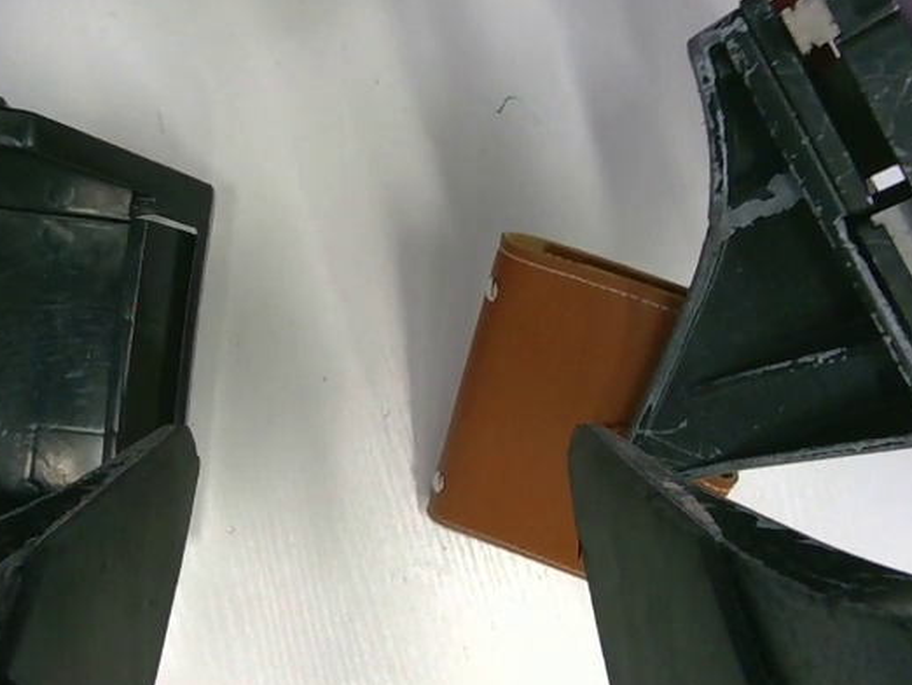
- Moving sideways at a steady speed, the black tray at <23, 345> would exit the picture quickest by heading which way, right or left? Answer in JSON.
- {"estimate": "left"}
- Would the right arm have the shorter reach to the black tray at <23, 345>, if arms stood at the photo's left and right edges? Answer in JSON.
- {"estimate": "no"}
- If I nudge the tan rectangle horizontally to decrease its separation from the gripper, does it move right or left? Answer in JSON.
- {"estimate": "left"}
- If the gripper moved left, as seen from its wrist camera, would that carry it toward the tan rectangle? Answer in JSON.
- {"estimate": "no"}
